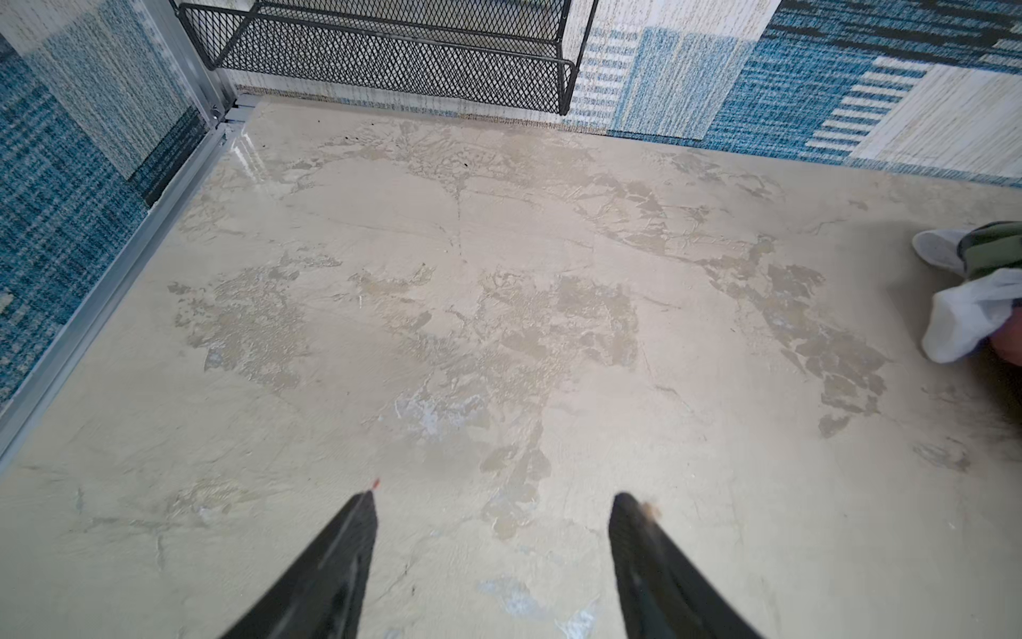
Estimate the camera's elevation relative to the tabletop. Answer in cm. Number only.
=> 26.3
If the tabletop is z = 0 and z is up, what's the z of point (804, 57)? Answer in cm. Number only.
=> 9.1
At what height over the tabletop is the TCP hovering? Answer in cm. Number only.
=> 15.6
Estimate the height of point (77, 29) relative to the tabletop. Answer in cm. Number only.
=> 9.2
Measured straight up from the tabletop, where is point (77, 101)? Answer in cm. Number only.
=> 5.7
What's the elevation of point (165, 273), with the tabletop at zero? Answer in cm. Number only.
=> 0.0
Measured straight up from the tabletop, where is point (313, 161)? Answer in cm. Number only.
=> 0.0
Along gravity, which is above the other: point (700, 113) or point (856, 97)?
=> point (856, 97)
